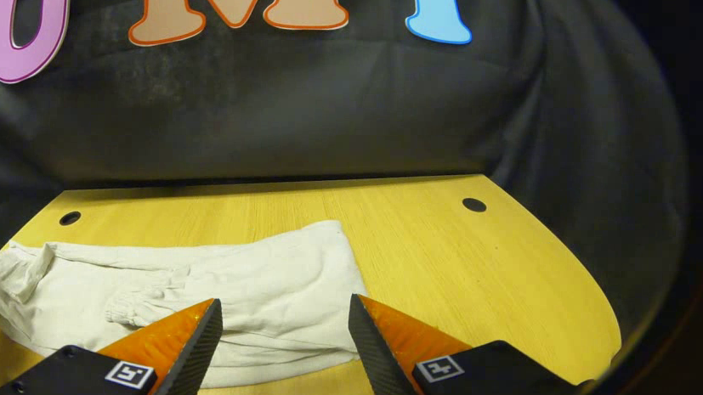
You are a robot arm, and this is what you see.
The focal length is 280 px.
* **viewer distance to the trousers @ (x=246, y=284):** 26 centimeters
* **spatial distance the trousers @ (x=246, y=284) to the spot at pixel (x=272, y=146):** 31 centimeters
* **lens-to-spot at pixel (x=371, y=276) distance:** 36 centimeters
* **sensor-to-spot at pixel (x=315, y=324) distance:** 24 centimeters
* **the spot at pixel (x=272, y=146) depth estimate:** 48 centimeters
* **farther one between the spot at pixel (x=246, y=97) and the spot at pixel (x=236, y=377):** the spot at pixel (x=246, y=97)
